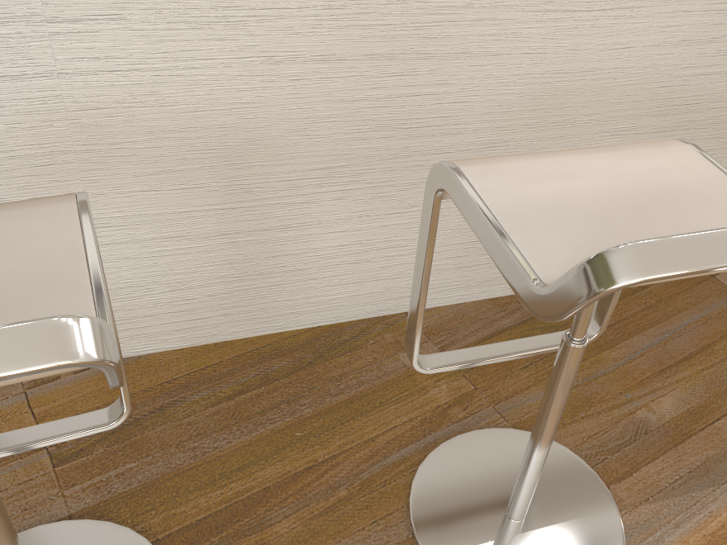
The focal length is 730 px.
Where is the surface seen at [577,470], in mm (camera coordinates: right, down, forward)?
(442, 410, 1498)

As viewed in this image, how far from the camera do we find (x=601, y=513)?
1.42m

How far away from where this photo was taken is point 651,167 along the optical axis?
3.36ft

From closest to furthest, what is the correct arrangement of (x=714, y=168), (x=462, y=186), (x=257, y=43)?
(x=462, y=186) < (x=714, y=168) < (x=257, y=43)

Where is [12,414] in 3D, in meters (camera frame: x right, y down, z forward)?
(-0.73, 0.30, 1.55)

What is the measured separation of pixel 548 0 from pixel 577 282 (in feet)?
2.99

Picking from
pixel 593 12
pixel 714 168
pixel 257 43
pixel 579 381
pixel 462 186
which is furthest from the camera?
pixel 579 381

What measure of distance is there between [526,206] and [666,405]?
0.97 m

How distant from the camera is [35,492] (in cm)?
141

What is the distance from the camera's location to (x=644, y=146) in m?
1.08

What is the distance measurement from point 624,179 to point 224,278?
93 centimetres

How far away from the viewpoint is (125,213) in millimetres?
1460

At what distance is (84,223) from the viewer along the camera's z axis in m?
0.84

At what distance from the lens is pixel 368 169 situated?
1.56 meters

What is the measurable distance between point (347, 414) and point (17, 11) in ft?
3.21

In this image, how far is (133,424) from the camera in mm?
1543

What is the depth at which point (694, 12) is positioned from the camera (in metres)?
1.55

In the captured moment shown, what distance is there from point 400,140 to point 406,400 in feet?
1.87

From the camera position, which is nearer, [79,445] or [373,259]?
[79,445]

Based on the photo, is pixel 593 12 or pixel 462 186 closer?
pixel 462 186

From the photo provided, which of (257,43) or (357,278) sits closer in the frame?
(257,43)

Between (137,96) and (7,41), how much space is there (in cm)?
22

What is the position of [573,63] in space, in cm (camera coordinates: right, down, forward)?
(44, -44, 154)
